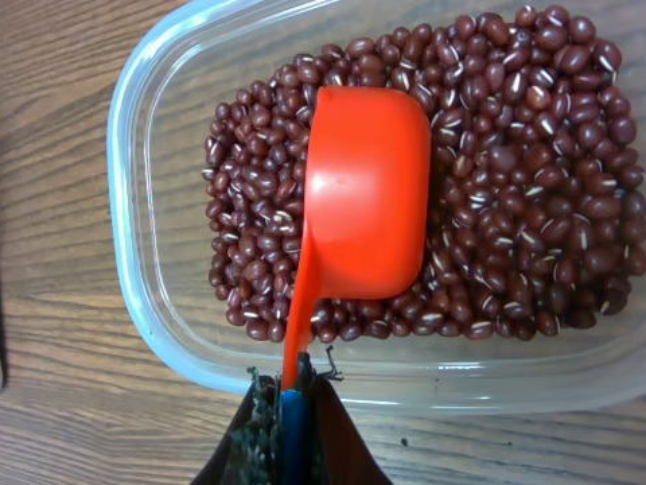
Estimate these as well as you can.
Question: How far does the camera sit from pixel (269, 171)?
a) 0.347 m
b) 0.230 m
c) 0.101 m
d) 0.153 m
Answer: d

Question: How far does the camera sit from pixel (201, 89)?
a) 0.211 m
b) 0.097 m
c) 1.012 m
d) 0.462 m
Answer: a

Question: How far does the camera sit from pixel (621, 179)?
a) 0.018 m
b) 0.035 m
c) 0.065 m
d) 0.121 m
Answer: d

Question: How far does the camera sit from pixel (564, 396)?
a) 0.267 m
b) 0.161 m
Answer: b

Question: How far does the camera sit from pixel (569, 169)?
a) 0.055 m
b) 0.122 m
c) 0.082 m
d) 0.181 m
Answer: b

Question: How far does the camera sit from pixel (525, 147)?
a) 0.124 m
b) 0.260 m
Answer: a

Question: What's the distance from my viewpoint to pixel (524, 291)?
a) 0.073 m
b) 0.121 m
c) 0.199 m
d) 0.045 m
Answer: b

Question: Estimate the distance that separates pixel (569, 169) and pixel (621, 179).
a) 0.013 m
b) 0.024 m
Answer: a

